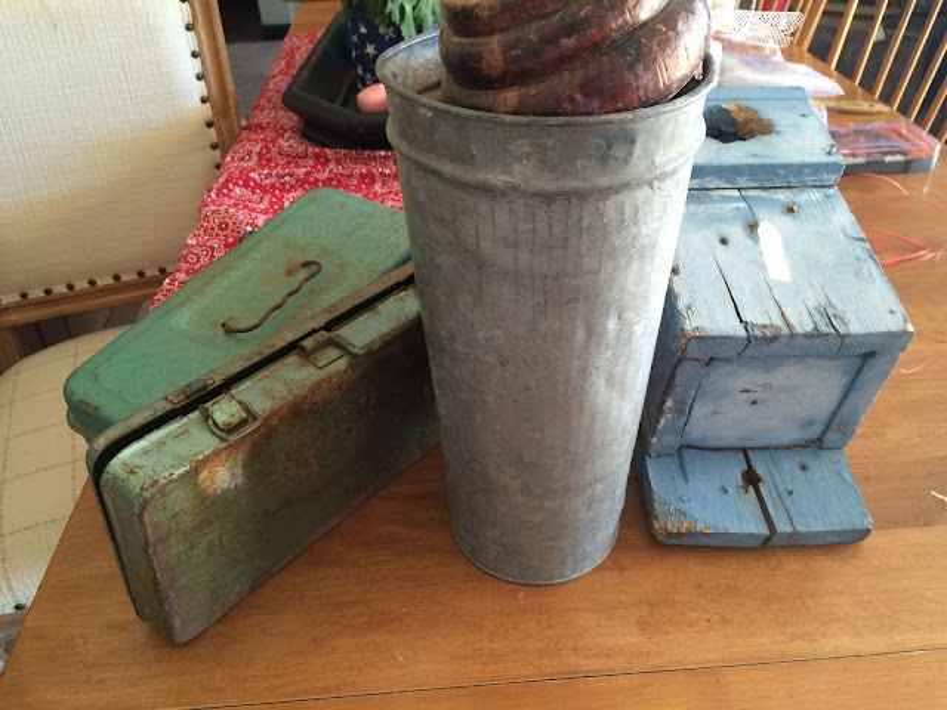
### I need to know which of the toolbox lid at pixel (240,303) and the green metal toolbox at pixel (256,407) is farther from the camera.
toolbox lid

### What is the real-world size of the galvanized metal sap can at pixel (537,303) at its longest in inches?
11.5

### Where along the depth axis is the galvanized metal sap can at pixel (537,303), counting from the camera in inches?
26.7

